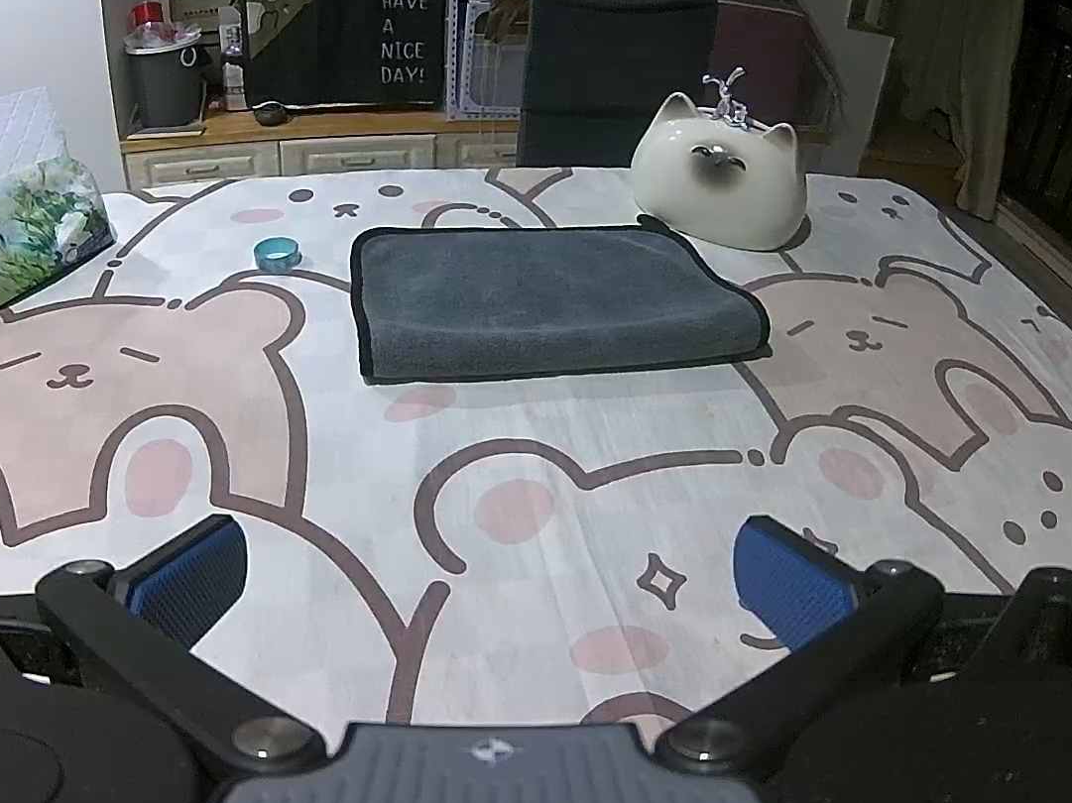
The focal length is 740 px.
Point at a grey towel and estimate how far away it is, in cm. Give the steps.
Position in the image: (552, 301)
Edges: (352, 308), (745, 291)
Span in pixels = √((745 - 352)² + (308 - 291)²) = 393 px
True span ≈ 30.0 cm
Distance from the camera = focal length × true span / span in pixels = 740 × 30.0 / 393 = 56.5 cm
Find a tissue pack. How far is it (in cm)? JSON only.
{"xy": [2, 232], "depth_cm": 51.4}
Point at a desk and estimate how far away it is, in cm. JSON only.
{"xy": [394, 480], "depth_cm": 42.4}
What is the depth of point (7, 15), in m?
1.682
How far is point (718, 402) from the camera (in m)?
0.498
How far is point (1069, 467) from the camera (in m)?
0.455
